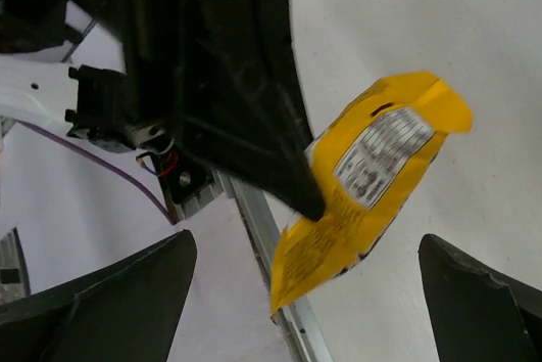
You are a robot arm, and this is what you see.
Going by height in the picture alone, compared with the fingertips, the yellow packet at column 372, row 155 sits higher.
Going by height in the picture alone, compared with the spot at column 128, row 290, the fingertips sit higher.
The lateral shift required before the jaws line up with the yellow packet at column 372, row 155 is 25 mm right.
